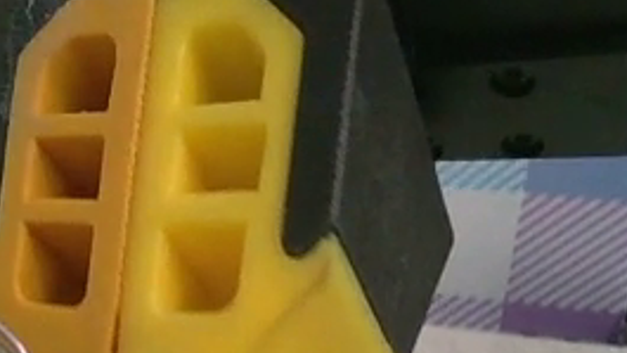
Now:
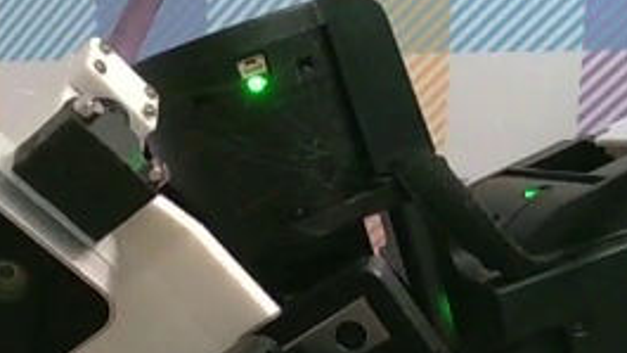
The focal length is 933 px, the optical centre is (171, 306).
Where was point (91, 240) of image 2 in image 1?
moved
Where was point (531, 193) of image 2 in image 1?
moved
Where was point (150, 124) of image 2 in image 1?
moved
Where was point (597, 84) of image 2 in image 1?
out of view
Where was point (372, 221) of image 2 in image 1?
out of view
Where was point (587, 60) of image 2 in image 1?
out of view
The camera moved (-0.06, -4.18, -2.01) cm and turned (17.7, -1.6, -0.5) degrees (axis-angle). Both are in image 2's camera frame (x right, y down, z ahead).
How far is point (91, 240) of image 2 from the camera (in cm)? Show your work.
Match in image 1: it moved, so can't triangulate
Estimated depth: about 17.9 cm
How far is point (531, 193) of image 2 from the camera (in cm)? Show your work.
Match in image 1: it moved, so can't triangulate
Estimated depth: about 26.7 cm
